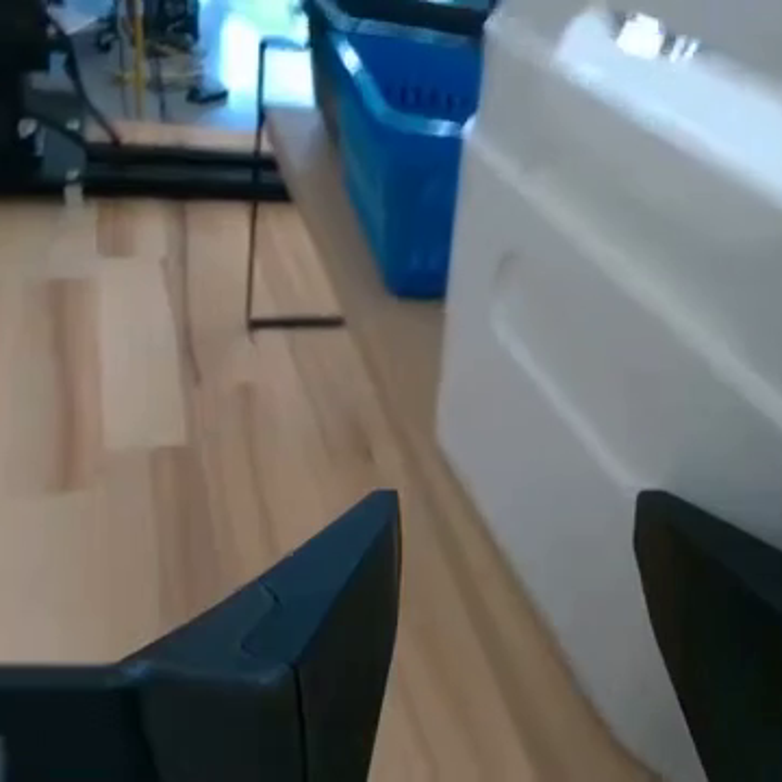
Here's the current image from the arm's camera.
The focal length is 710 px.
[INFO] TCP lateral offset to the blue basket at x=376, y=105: 4 centimetres to the left.
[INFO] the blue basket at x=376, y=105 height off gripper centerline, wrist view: 6 centimetres up.
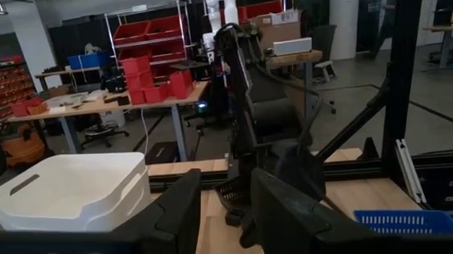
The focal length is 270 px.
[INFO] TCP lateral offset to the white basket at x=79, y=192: 24 centimetres to the left.
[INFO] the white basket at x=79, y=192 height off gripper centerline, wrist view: 20 centimetres down.
